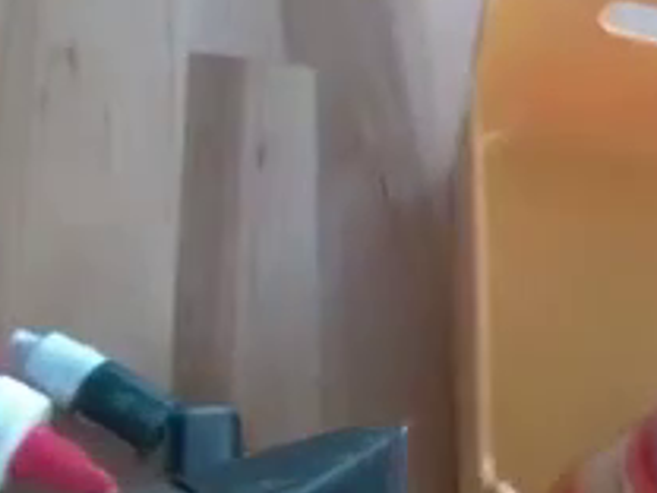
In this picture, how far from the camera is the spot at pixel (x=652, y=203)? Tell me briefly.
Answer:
About 0.381m from the camera.
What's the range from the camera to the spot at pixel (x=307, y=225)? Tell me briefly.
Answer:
0.351m or so.
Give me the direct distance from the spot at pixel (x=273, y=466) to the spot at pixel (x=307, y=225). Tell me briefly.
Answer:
The distance is about 0.260m.
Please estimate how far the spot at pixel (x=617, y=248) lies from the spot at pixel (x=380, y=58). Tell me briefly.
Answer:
Straight line: 0.114m.
